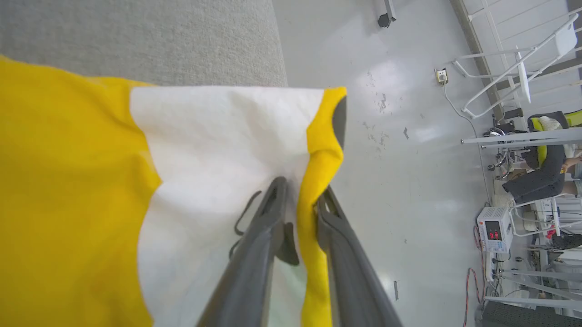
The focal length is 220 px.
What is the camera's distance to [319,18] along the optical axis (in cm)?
84.0

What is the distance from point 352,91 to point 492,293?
1754 millimetres

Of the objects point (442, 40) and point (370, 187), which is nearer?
point (370, 187)

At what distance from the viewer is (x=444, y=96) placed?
156.1 centimetres

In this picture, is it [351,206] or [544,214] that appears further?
[544,214]

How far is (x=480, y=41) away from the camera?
2.438m

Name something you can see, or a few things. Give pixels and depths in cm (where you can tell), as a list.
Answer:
- white rack (523,81)
- garment (68,181)
- bench power supply (493,230): 145.5 cm
- seated person (541,177)

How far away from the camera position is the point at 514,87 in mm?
2318

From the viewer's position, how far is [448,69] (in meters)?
1.725

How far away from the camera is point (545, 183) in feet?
5.443

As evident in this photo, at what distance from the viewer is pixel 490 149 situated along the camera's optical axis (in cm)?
209.6

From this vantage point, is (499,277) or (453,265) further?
(499,277)

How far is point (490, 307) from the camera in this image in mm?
1331

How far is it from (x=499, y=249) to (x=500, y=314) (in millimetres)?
421

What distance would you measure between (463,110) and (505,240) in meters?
0.985

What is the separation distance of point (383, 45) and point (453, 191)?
953 mm

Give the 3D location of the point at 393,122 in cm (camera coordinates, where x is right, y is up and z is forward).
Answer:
(47.9, 19.1, 105.7)

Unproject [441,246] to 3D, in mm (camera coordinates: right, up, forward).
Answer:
(772, -429, 1145)
